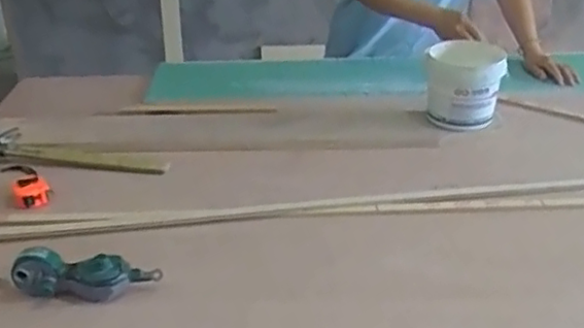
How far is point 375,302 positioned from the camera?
0.992m

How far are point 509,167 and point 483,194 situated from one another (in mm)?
190

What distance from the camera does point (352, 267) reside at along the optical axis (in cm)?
105.3

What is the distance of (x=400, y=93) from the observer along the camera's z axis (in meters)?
1.598

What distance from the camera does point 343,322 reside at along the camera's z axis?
3.145 ft

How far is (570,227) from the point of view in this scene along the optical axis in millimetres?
1144

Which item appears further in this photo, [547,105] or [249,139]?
[547,105]

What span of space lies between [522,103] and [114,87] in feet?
3.124

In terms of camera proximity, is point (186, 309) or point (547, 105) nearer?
point (186, 309)

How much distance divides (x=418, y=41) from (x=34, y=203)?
1.094m

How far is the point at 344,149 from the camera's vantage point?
1352 mm

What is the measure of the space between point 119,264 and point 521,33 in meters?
1.225

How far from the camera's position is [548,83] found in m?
1.679

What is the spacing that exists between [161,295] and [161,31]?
1.909m

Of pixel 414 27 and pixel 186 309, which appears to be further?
pixel 414 27

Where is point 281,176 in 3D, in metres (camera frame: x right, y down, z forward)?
(-0.020, 0.025, 1.289)

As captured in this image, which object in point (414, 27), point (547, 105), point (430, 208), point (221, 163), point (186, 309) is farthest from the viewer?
point (414, 27)

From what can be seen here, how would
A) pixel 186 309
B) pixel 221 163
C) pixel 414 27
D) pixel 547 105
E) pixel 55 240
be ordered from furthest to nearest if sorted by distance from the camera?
1. pixel 414 27
2. pixel 547 105
3. pixel 221 163
4. pixel 55 240
5. pixel 186 309

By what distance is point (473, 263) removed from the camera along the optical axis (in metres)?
1.078

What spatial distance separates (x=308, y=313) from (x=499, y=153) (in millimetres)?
632

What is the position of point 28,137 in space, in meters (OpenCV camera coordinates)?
(-0.554, -0.055, 1.406)

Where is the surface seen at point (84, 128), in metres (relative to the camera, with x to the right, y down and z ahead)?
(-0.444, -0.076, 1.438)

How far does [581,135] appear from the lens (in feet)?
4.623
